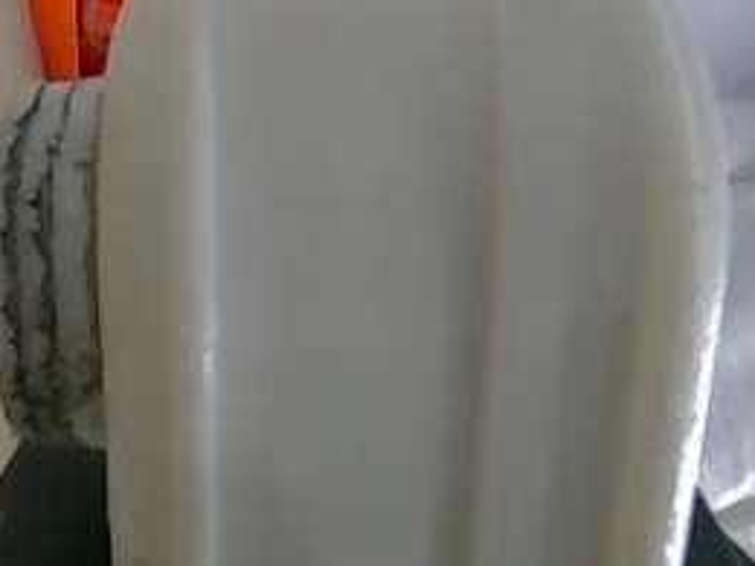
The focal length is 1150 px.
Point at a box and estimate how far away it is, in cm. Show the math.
Position in the image: (402, 358)
Opposite edges: (108, 464), (695, 464)
Span in the image = 695 - 108 = 587 px
Real span ~ 3.1 cm
Distance = focal length * real span / span in the image = 1150 * 3.1 / 587 = 6.1 cm
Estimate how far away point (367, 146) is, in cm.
5.9
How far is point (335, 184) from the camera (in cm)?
5.9
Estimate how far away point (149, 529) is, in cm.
5.9
